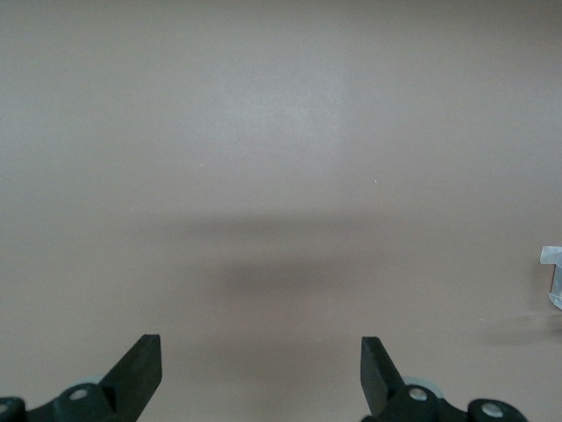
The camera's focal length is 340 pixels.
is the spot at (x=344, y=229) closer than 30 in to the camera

yes

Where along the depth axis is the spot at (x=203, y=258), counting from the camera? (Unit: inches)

21.8 in

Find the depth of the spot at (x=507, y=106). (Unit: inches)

20.3 in

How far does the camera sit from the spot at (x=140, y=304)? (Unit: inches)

22.3 in

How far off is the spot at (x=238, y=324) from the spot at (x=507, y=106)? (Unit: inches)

21.7 in

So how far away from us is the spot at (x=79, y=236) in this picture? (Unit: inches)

21.4 in

